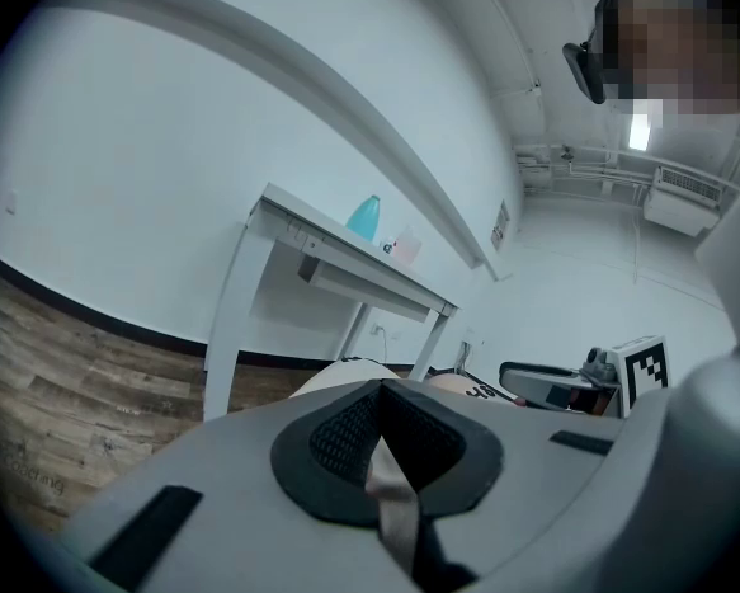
In the comparison between the container at column 364, row 217 and the cup at column 406, row 248, the closer to the camera is the container.
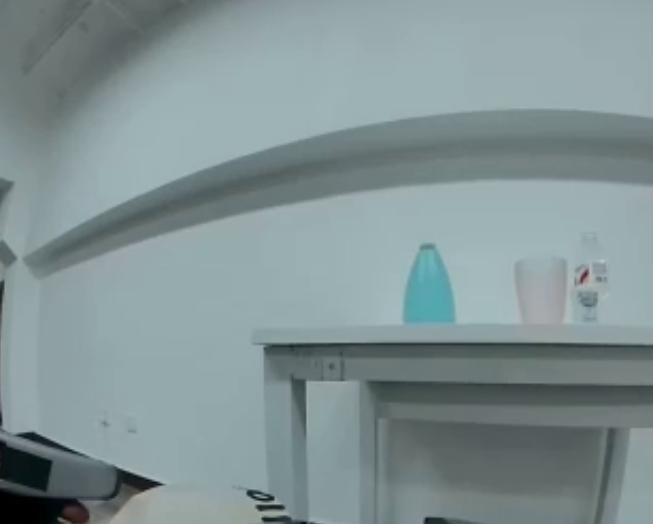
In the comparison between the container at column 426, row 284 and the surface at column 513, row 201, the closer to the camera is the container at column 426, row 284.
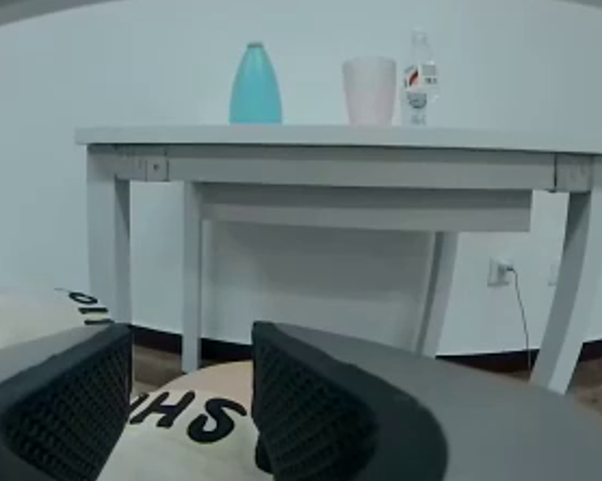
In the comparison between the surface at column 325, row 380 and the cup at column 367, row 87, the closer to the camera is the surface at column 325, row 380.
